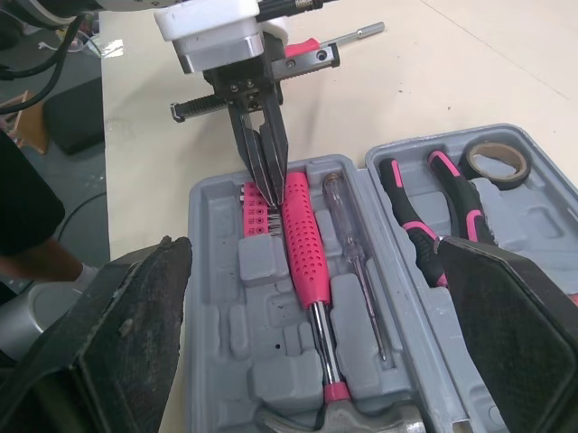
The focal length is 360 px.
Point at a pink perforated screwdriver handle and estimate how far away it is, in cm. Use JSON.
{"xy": [308, 262], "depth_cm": 20.6}
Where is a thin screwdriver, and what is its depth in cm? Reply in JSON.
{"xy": [334, 188], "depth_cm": 24.4}
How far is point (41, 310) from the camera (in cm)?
33.4
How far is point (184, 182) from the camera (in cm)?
28.5
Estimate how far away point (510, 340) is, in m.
0.07
